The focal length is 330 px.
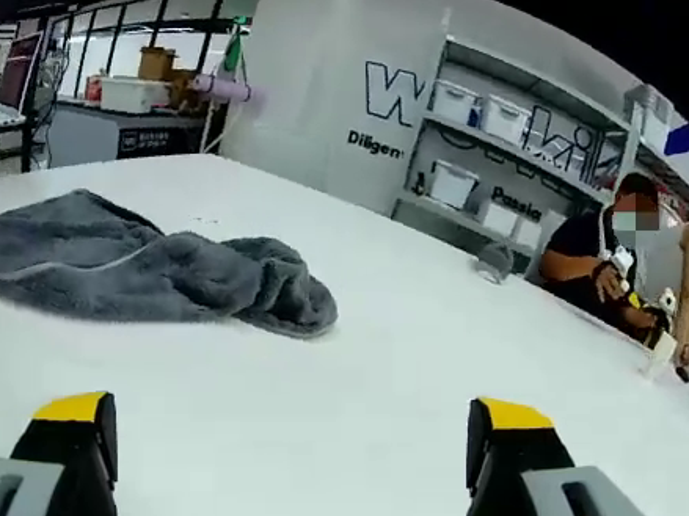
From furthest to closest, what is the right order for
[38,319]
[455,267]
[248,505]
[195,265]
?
[455,267] → [195,265] → [38,319] → [248,505]

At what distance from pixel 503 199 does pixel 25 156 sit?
2890 mm

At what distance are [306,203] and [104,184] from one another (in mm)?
564

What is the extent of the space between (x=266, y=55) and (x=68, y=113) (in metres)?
1.915

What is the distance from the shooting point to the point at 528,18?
6.685 ft

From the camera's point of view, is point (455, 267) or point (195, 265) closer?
point (195, 265)

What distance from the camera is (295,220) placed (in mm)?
786

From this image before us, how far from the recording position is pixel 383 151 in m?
2.756

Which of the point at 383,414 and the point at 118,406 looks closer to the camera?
the point at 118,406

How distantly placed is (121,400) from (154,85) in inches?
99.18

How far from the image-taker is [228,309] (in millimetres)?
367

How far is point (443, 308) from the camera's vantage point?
61.2cm

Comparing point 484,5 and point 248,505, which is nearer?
point 248,505

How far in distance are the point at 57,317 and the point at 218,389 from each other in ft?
0.655

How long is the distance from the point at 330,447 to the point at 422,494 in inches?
3.99

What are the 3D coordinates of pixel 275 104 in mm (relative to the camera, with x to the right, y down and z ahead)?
(-619, -1457, 2832)

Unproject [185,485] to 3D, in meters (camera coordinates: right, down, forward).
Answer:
(-0.109, 0.173, 0.181)

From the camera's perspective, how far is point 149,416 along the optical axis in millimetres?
220

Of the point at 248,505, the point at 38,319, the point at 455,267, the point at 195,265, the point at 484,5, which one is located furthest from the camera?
the point at 484,5

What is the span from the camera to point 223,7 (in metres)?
2.905

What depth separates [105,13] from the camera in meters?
3.080

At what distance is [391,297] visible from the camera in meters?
0.585

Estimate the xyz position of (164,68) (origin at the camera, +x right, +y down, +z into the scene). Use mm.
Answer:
(-1522, -1671, 2213)
